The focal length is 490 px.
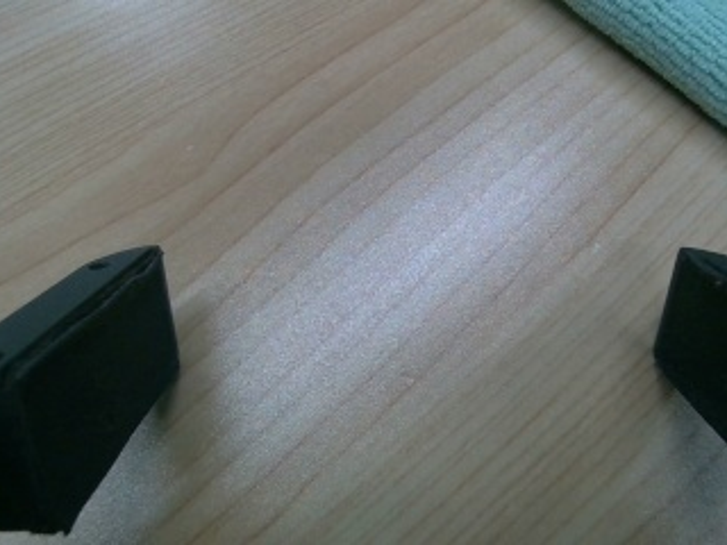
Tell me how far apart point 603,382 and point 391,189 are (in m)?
0.059

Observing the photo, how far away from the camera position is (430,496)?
8.6cm

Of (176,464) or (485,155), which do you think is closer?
(176,464)

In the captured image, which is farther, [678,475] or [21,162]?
[21,162]

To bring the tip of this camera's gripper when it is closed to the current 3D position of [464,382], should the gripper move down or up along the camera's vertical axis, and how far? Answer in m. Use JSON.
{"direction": "down", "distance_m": 0.019}

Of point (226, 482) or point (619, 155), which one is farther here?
point (619, 155)

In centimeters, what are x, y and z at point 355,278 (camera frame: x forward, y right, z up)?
(10.3, -0.2, -0.1)

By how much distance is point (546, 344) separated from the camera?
96mm

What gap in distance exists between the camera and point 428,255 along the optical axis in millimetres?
104

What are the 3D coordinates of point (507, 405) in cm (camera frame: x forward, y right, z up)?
(9.2, 2.7, -2.5)

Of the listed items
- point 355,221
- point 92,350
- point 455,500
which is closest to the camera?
point 92,350

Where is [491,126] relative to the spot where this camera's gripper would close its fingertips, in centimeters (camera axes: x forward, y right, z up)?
(0.6, 1.6, 3.7)

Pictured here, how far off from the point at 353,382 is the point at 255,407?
0.019m

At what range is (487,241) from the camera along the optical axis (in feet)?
0.345

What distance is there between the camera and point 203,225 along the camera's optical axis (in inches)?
4.27

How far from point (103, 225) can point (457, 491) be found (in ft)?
0.298

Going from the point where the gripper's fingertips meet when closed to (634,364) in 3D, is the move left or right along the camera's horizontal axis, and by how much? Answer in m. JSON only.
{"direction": "right", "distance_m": 0.039}

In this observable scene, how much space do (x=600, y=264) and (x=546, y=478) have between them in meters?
0.045

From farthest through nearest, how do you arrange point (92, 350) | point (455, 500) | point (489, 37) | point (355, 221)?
point (489, 37) > point (355, 221) > point (455, 500) > point (92, 350)

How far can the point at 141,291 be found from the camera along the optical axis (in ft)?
0.248

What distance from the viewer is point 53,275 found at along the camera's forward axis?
0.344 feet

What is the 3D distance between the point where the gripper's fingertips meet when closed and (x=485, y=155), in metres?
0.032

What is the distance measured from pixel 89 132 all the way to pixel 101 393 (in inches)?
3.04

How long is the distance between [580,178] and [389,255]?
1.89 inches

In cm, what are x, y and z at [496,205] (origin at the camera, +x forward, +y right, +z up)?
(10.9, 3.0, 1.5)

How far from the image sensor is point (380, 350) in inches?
3.81

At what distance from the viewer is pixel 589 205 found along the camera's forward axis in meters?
0.108
